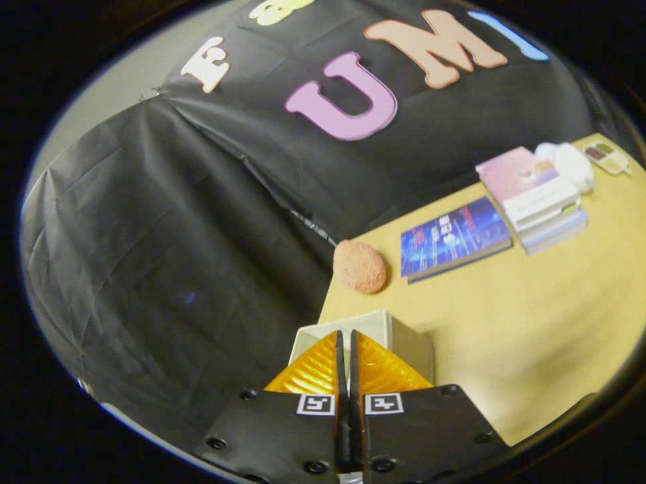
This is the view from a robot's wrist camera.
What's the distance to the blue book at x=454, y=238 from the camera position? Use millimetres. Answer in a sentence.
Answer:
I'd say 447 millimeters.
How far does the camera sit from the white storage box at x=401, y=335? Use millimetres. Answer in a sentence.
Answer:
It's about 272 millimeters away.
distance from camera to the pink sponge-like ball at x=360, y=267? Use millimetres. Tell me briefly.
Answer:
Roughly 557 millimeters.
please estimate depth for the point at x=191, y=241
Use millimetres. Answer in a sentence.
Answer:
Its depth is about 639 millimeters.
